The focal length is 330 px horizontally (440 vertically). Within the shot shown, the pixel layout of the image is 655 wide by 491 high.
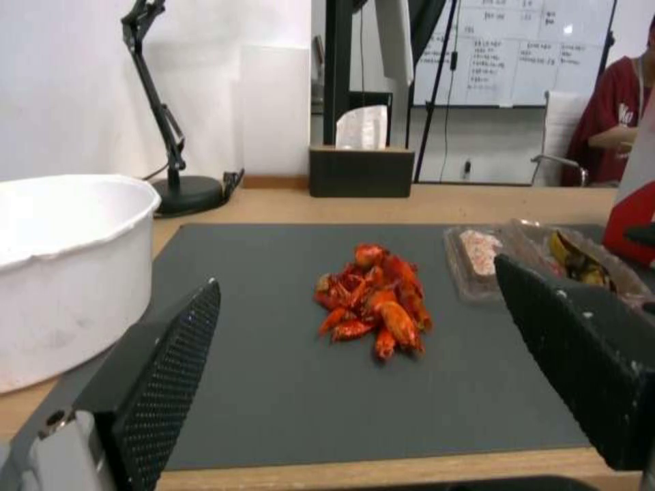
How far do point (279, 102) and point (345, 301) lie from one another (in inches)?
19.02

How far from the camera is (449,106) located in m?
2.545

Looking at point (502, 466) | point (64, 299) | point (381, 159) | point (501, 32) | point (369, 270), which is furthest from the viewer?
point (501, 32)

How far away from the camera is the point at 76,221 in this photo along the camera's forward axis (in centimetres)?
40.9

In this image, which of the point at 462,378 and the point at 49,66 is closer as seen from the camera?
the point at 462,378

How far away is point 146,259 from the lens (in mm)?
335

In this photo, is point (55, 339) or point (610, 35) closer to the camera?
point (55, 339)

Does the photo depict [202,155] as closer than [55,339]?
No

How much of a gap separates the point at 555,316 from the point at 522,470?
7.06 inches

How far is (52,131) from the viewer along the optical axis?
2.473ft

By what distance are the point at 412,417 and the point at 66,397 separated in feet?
0.893

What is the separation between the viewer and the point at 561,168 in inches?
74.51

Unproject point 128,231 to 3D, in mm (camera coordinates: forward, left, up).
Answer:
(294, 177, 10)

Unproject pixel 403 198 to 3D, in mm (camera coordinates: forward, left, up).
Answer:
(738, -171, 81)

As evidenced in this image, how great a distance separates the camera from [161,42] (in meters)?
0.723

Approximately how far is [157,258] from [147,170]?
1.377 feet

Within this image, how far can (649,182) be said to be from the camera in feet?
1.558

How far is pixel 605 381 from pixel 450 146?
3.016m

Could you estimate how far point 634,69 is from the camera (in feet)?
5.486

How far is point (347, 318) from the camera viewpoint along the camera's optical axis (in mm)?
348

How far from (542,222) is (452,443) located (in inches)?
20.92

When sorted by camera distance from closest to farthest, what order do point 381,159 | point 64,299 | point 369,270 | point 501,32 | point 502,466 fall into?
1. point 502,466
2. point 64,299
3. point 369,270
4. point 381,159
5. point 501,32

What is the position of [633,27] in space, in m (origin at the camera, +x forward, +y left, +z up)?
(2.479, -2.310, 1.240)
